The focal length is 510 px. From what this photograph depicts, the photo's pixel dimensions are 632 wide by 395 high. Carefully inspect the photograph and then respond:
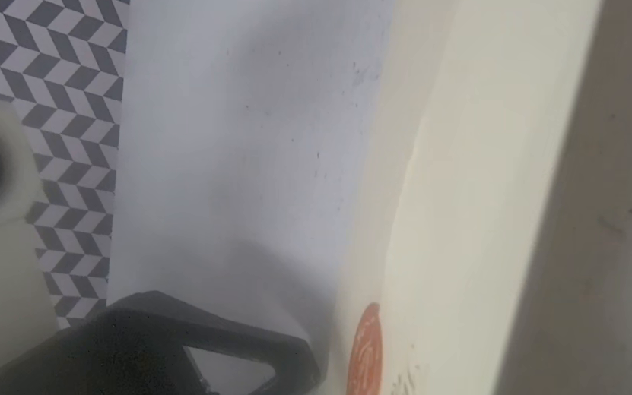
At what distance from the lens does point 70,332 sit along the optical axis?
168 mm

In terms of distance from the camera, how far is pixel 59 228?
58.4cm

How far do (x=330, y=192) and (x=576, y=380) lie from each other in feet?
0.306

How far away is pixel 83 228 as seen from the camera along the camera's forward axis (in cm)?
59.4

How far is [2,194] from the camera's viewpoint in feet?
0.533

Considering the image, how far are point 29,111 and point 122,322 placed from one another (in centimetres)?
47.8

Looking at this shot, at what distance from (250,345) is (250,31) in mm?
138

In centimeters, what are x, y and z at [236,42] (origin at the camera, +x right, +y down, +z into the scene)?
(-3.6, -6.4, 25.6)

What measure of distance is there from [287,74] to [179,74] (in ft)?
0.543

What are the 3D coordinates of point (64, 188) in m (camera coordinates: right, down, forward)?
(-0.280, -0.004, 0.587)

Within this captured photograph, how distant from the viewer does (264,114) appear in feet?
0.710

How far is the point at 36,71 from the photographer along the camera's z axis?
0.577 m

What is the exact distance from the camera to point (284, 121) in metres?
0.199

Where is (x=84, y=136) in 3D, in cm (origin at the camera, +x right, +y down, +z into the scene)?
(-25.6, -5.7, 59.7)

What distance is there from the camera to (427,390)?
75 millimetres

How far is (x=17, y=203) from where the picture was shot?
16.4 centimetres
